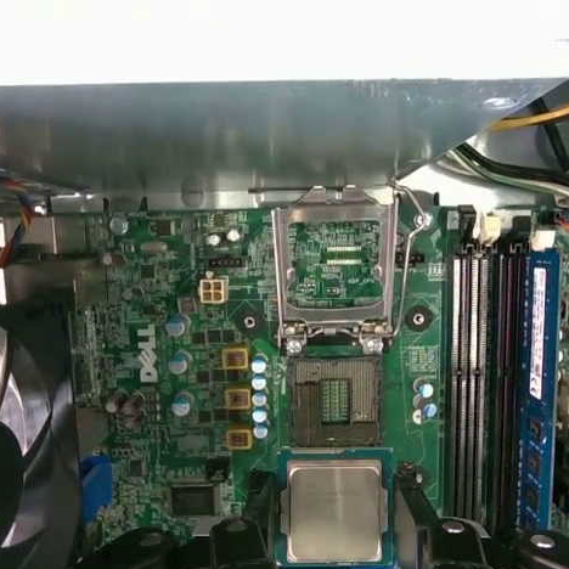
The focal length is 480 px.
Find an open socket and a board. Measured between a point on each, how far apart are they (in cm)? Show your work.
Open socket: pixel (333, 401), depth: about 21.8 cm
Board: pixel (162, 364), depth: about 21.6 cm
Offset in the image plane: about 7.9 cm
Depth offset = 21.8 - 21.6 = 0.2 cm
Total distance = sqrt(offset in the image plane^2 + depth offset^2) = sqrt(7.9^2 + 0.2^2) = 7.9 cm
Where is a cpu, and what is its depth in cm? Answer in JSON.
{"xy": [333, 513], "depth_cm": 14.7}
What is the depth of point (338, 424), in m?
0.219
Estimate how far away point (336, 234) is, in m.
0.211
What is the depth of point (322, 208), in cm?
18.7
